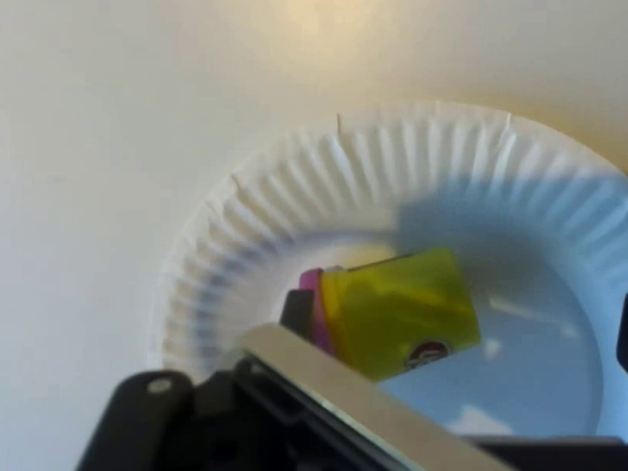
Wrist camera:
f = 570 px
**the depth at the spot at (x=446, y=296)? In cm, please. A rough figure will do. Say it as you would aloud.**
Nineteen centimetres

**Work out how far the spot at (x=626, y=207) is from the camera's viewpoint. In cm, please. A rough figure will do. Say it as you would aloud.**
Nineteen centimetres

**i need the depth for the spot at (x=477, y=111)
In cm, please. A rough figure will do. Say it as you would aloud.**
Nineteen centimetres

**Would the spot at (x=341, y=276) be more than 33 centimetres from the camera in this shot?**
No

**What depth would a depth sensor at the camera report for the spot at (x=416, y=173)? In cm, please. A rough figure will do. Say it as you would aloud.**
Twenty-one centimetres

